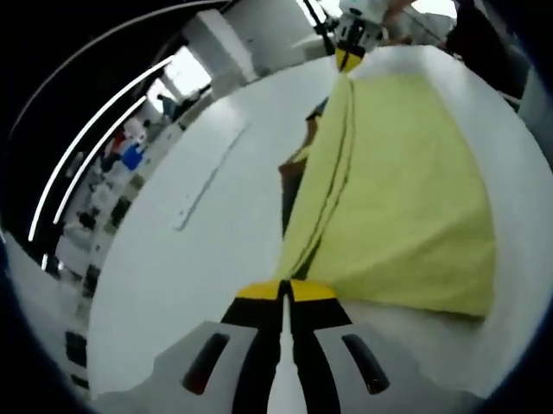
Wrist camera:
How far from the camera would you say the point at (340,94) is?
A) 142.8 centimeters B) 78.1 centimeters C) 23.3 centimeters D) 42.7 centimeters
C
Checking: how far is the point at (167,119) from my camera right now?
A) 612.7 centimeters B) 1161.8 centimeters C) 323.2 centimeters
C
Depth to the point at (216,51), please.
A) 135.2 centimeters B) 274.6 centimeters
B
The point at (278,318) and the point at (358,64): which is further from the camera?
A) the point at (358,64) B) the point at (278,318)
A
